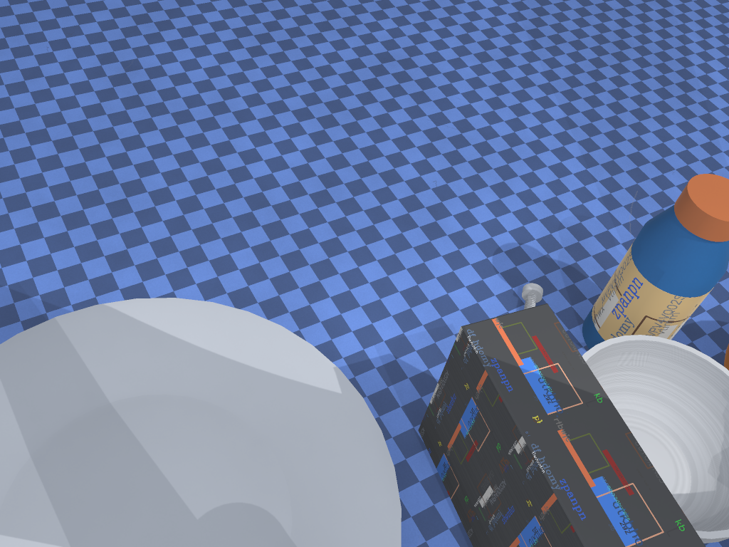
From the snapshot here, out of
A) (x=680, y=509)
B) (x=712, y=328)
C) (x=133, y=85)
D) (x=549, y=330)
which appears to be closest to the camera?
(x=680, y=509)

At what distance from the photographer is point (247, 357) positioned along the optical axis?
36.2cm

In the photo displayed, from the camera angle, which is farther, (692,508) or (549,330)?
(692,508)

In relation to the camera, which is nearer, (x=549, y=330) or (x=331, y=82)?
(x=549, y=330)

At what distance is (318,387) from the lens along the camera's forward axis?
1.162ft

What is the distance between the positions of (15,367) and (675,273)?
30.6 centimetres

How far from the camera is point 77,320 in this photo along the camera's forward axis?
0.36 meters

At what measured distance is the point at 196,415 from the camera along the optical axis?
350 mm

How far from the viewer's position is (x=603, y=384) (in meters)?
0.38

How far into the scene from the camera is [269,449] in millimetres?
344

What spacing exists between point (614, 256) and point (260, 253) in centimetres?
21.5

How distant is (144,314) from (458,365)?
0.521ft

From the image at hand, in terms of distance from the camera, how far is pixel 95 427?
33.9 cm

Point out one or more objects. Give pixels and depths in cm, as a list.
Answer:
- bottle [667, 267]: 34.6 cm

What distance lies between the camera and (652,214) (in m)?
0.49

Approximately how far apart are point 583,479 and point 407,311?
0.17m

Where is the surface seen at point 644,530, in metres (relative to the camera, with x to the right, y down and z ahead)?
(0.094, 0.086, 0.252)

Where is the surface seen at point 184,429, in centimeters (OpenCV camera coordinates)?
(-8.3, 7.2, 34.5)
